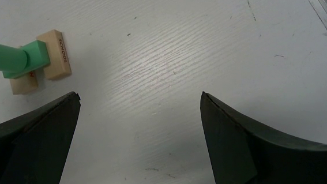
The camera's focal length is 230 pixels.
- Is the tan block seen at (57, 54) left or right of the gripper, and by how much, in centimetres?
- 10.9 cm to the left
- Align with the green block seen at (6, 60): left or right?
- Left
- gripper pushed 7.9 cm where it points... still short of the tan block seen at (57, 54)?
- Yes
- How far does the camera sit from the green block seen at (6, 60), in centimetres?
- 24.5 cm
